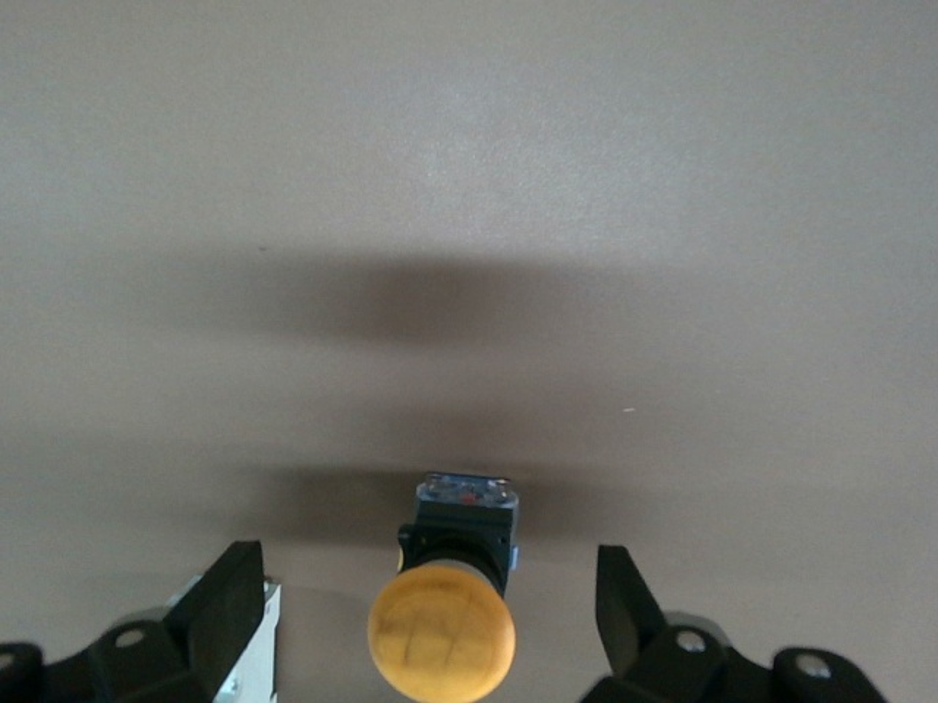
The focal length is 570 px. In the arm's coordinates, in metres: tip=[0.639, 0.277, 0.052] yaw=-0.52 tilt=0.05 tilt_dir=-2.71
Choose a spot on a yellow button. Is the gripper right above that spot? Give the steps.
Yellow button: pixel (441, 631)
Going straight down, the gripper lands at: (435, 560)
Error right in the picture ≈ 0.003 m
Error up in the picture ≈ -0.007 m
Picture right, in the arm's axes = (cos(yaw), sin(yaw)) = (cos(-0.52), sin(-0.52)) = (0.868, -0.497)
Picture up, in the arm's axes = (-sin(yaw), cos(yaw)) = (0.497, 0.868)
Move = error right × picture right + error up × picture up = 0.003 × (0.868, -0.497) + (-0.007) × (0.497, 0.868) = (-0.001, -0.008) m
Target = tip + move = (0.639, 0.277) + (-0.001, -0.008) = (0.638, 0.269) m
Distance to move = √((-0.001)² + (-0.008)²) = 0.008 m
Lined up (within 0.02 m)? 0.008 < 0.02, so yes
